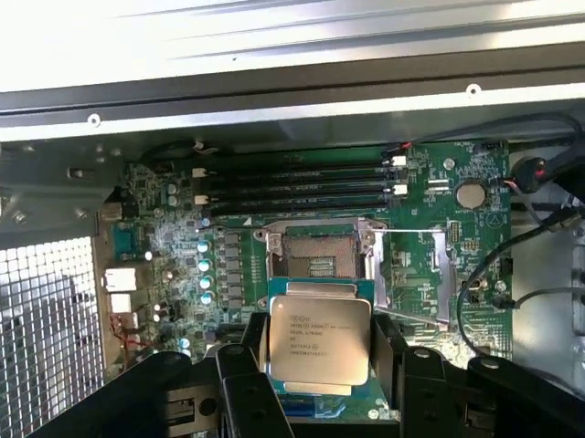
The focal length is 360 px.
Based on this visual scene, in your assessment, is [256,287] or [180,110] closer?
[180,110]

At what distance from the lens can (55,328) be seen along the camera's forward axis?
12.65 inches

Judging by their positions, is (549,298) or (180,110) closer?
(180,110)

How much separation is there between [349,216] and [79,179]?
0.184 meters

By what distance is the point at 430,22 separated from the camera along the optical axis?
0.395ft

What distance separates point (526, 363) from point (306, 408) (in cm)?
18.1

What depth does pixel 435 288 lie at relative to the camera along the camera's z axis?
27.8cm

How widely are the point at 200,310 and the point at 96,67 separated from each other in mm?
209

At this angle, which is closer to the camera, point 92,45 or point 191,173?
point 92,45

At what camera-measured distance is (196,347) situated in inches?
11.73

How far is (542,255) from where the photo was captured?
283 millimetres

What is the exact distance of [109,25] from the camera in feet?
0.427

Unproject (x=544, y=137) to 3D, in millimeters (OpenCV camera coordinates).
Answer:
(185, -63, 261)

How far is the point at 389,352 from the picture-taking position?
0.385 ft

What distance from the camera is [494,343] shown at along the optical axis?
277 mm

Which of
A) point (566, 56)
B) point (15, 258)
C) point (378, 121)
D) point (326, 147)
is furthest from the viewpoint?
point (15, 258)

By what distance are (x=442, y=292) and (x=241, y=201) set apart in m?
0.173

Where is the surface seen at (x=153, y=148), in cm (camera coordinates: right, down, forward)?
(-9.2, -5.0, 23.7)

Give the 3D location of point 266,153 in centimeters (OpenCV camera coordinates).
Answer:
(-2.0, -5.5, 28.3)

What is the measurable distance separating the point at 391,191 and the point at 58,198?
0.216 m

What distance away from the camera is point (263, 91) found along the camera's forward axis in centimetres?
13.0

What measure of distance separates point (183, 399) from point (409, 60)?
0.127 m

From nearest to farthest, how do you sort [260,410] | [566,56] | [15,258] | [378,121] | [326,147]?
1. [260,410]
2. [566,56]
3. [378,121]
4. [326,147]
5. [15,258]
